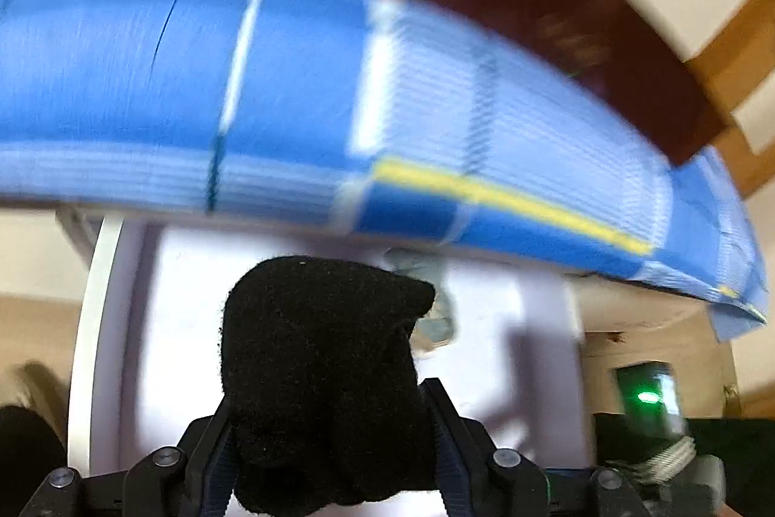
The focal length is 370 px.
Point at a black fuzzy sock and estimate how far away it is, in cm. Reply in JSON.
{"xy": [320, 385], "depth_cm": 8.5}
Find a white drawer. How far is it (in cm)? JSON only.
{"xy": [102, 348], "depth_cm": 22.3}
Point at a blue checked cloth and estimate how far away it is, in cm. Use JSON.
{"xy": [223, 77], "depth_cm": 9.7}
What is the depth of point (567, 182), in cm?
13.7
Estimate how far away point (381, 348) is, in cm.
8.7
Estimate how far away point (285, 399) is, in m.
0.08
